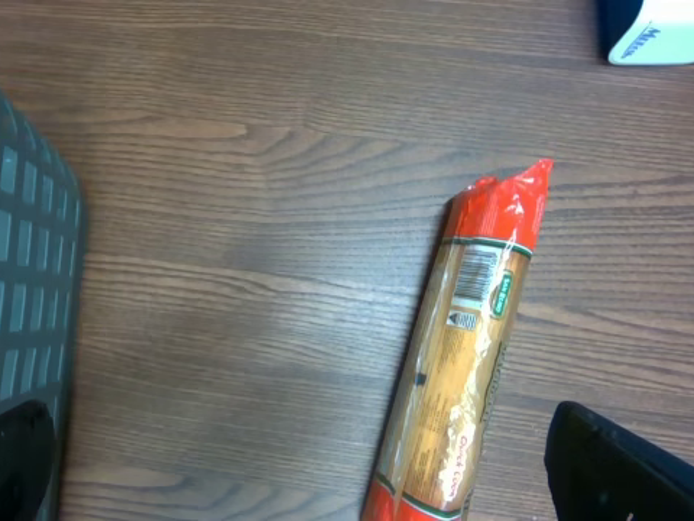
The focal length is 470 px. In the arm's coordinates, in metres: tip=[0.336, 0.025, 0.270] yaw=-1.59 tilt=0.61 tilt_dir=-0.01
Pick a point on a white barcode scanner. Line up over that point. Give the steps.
White barcode scanner: at (655, 31)
Going straight down, the gripper lands at: (290, 359)
Gap right in the image ≈ 0.274 m
Gap up in the image ≈ 0.249 m
Image right, in the arm's axes = (cos(yaw), sin(yaw)) = (cos(-1.59), sin(-1.59)) = (-0.019, -1.000)
Image up, in the arm's axes = (-sin(yaw), cos(yaw)) = (1.000, -0.019)
Move = gap right * image right + gap up * image up = 0.274 * (-0.019, -1.000) + 0.249 * (1.000, -0.019) = (0.244, -0.279) m
Target = tip + move = (0.336, 0.025) + (0.244, -0.279) = (0.580, -0.254) m
Length of the move = sqrt(0.244^2 + (-0.279)^2) = 0.371 m
Lined up before the move (within 0.02 m)? 0.371 >= 0.02, so no
